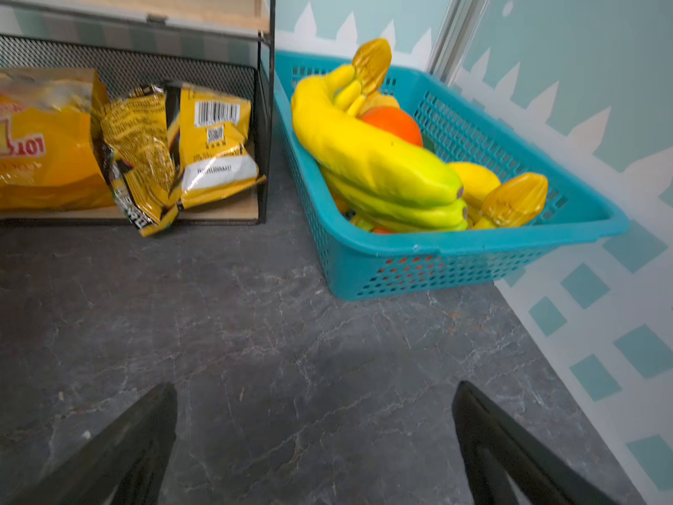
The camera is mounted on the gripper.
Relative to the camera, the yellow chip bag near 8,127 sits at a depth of 8.0 in.
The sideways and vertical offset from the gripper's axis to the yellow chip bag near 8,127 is 8.6 in to the left and 2.5 in up.
